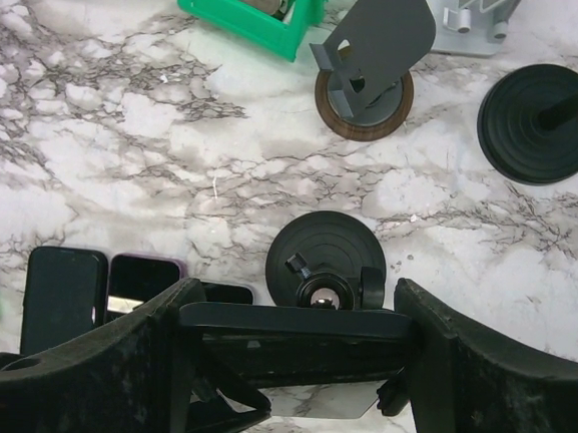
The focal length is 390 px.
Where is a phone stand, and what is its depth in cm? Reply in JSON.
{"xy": [542, 119], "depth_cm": 34.9}
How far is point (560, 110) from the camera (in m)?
0.324
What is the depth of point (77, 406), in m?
0.068
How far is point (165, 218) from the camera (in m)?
0.382
